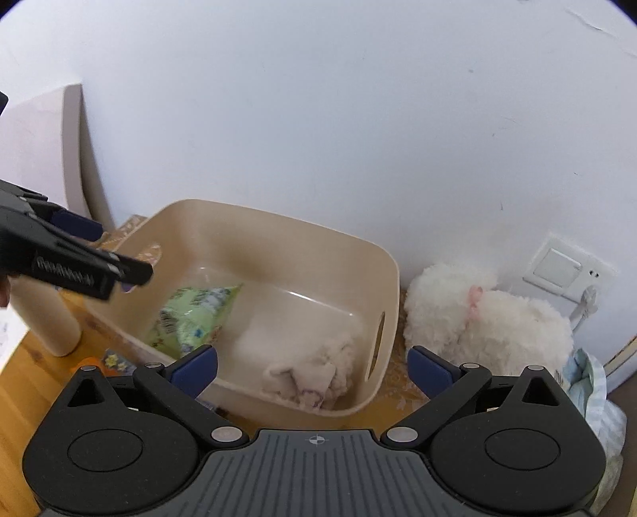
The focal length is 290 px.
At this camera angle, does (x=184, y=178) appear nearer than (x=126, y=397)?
No

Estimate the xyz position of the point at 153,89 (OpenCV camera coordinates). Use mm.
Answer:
(-227, -269, 304)

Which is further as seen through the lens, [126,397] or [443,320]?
[443,320]

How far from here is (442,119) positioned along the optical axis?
27.9 centimetres

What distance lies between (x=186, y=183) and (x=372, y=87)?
1.058 ft

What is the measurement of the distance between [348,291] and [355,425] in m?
0.163

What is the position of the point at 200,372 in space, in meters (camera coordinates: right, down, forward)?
(-0.044, 0.037, 0.105)

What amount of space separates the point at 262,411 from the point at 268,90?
341mm

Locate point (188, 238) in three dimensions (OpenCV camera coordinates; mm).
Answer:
(-171, -55, 371)

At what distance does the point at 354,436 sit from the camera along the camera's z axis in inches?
2.20

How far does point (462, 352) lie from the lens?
0.306m

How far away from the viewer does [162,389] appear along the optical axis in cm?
7.1

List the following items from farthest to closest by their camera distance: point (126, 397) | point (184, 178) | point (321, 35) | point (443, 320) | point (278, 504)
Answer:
1. point (184, 178)
2. point (443, 320)
3. point (321, 35)
4. point (126, 397)
5. point (278, 504)

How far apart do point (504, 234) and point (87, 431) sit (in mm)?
458

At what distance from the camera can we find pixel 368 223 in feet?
1.301

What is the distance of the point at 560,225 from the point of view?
314 millimetres

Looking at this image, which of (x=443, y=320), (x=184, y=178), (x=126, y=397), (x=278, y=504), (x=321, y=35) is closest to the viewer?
(x=278, y=504)

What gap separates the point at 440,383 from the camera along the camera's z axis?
9.3 centimetres

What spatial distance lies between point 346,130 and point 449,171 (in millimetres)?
137

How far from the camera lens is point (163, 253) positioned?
0.349m

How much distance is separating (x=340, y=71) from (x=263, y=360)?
13.45 inches

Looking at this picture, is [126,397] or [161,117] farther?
[161,117]

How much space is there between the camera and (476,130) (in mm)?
276
